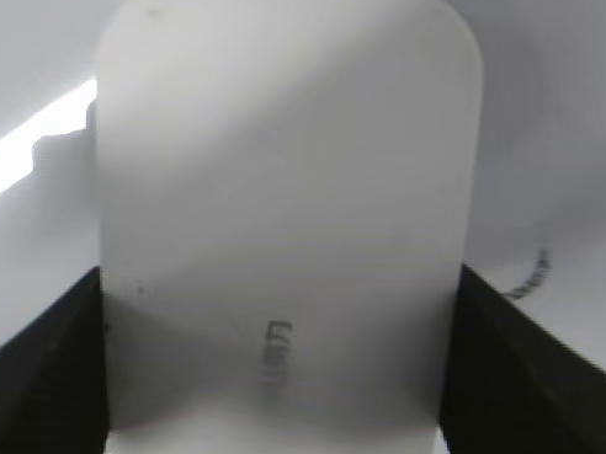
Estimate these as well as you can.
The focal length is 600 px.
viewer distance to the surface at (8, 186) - 14.0 centimeters
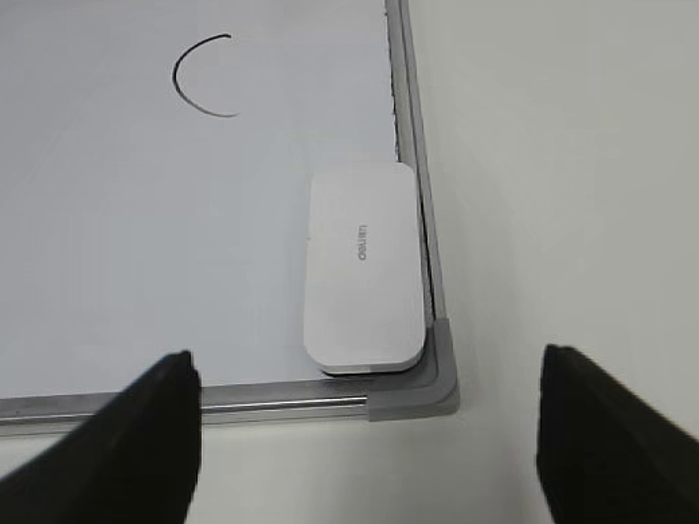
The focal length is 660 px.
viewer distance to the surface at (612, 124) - 42.9 centimeters
